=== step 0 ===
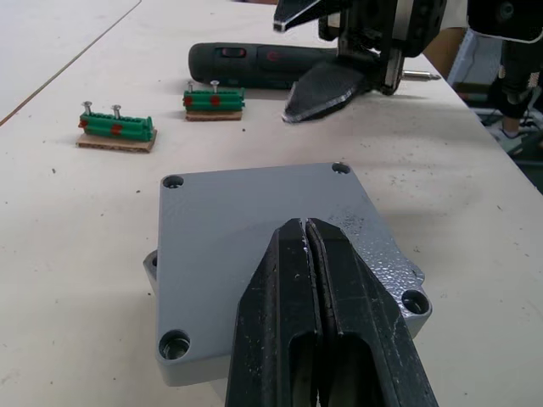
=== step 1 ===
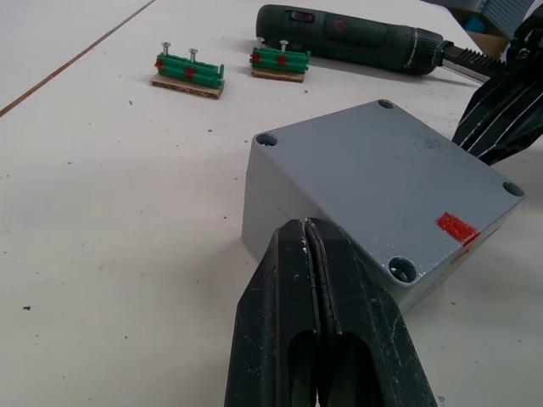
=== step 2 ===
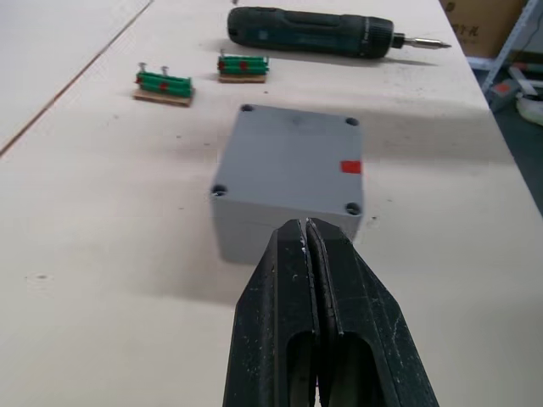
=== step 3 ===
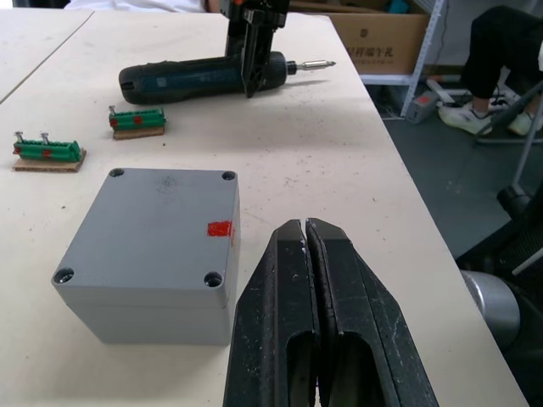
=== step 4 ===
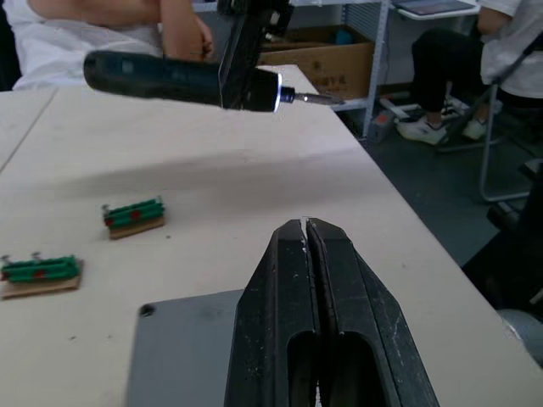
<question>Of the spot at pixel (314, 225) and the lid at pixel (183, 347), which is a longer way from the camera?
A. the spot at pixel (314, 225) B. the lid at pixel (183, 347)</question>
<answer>B.</answer>
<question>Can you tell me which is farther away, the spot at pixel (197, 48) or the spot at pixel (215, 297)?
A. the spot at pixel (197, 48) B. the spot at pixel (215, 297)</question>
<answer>A.</answer>
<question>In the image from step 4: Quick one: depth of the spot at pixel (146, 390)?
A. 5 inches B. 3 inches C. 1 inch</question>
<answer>A.</answer>
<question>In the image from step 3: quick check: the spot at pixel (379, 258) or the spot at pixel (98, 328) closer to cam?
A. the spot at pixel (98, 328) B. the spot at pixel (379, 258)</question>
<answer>A.</answer>
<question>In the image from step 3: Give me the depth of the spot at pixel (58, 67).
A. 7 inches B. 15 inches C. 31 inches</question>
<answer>B.</answer>
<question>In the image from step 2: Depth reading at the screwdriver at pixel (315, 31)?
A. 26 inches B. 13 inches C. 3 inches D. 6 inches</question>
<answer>B.</answer>
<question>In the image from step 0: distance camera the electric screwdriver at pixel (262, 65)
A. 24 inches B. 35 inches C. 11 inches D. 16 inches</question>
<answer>C.</answer>
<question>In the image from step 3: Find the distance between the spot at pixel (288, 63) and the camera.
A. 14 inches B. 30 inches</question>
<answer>A.</answer>
